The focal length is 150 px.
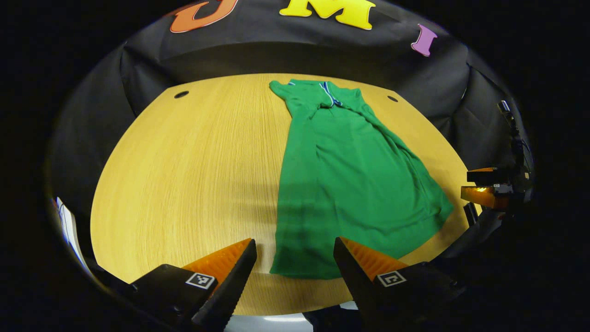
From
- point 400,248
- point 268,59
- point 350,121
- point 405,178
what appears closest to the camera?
point 400,248

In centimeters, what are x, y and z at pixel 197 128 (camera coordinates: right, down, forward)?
(-20.8, -9.8, 25.9)

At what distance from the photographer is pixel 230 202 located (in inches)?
7.27

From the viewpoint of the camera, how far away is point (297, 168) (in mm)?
218

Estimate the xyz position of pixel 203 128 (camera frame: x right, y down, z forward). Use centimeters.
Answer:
(-19.2, -9.4, 25.9)

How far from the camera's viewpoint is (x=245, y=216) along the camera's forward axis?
6.91 inches

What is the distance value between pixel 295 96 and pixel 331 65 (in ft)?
1.075

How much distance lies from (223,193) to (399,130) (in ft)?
1.410

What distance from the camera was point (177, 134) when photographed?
0.244 m

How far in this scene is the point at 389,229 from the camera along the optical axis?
0.538 feet

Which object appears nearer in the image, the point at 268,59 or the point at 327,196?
the point at 327,196

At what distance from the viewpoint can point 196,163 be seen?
212 mm

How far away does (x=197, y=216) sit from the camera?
16.3cm

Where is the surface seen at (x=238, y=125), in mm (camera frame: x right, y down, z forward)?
(-112, -99, 272)

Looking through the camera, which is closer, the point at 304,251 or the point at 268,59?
the point at 304,251

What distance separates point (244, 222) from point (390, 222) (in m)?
0.205

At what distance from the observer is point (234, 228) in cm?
16.4

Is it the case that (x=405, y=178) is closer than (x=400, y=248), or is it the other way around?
(x=400, y=248)

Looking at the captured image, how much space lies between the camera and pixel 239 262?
0.269 feet

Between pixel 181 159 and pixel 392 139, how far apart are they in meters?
0.424

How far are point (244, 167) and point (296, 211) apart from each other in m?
0.110

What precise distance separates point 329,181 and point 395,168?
14.0cm

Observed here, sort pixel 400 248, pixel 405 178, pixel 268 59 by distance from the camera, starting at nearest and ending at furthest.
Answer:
pixel 400 248
pixel 405 178
pixel 268 59
